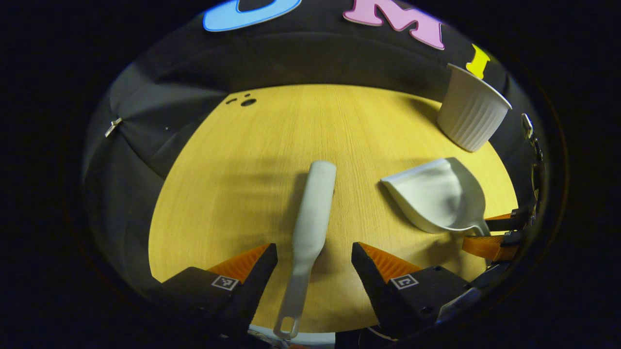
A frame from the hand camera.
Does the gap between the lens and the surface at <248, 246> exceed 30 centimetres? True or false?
False.
